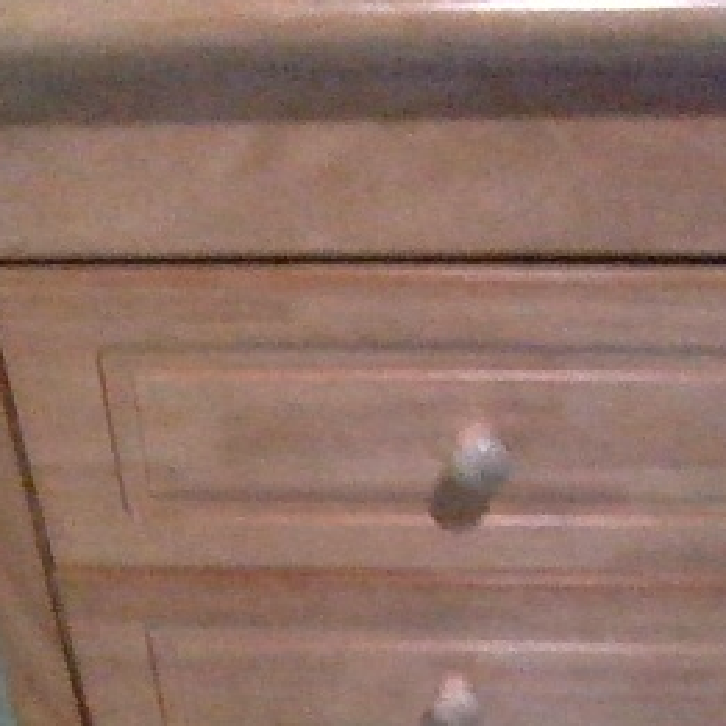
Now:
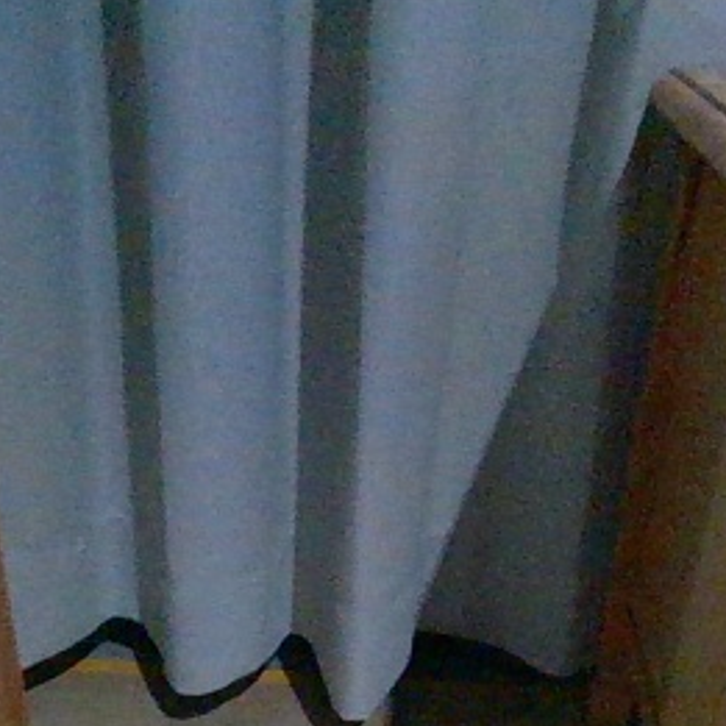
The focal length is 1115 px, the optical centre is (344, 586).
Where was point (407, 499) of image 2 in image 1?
hidden
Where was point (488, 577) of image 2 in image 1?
hidden
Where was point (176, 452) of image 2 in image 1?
hidden
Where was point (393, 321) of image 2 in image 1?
hidden
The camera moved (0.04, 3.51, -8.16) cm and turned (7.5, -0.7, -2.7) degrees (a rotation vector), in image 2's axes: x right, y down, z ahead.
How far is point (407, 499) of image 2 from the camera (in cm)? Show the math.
Match in image 1: hidden, so can't triangulate
Depth ≈ 79.6 cm
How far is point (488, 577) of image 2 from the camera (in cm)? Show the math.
Match in image 1: hidden, so can't triangulate
Depth ≈ 92.3 cm
